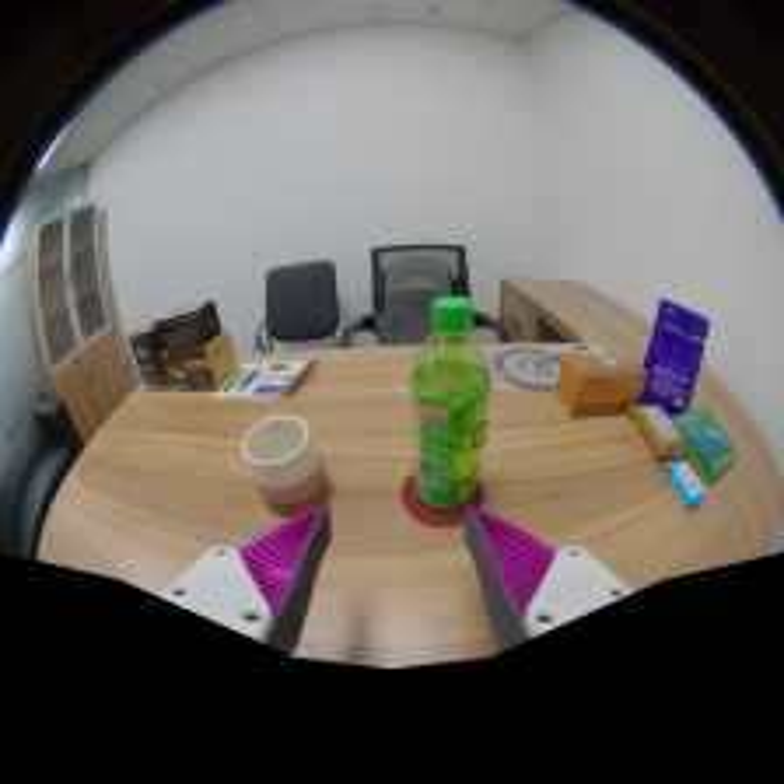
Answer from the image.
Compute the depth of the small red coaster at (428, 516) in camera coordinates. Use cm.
28.7 cm.
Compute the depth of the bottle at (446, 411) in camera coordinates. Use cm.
22.8 cm.
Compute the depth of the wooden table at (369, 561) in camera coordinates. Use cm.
24.8 cm.
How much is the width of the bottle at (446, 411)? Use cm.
5.5 cm.
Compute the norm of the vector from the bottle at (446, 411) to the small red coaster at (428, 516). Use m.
0.125 m.
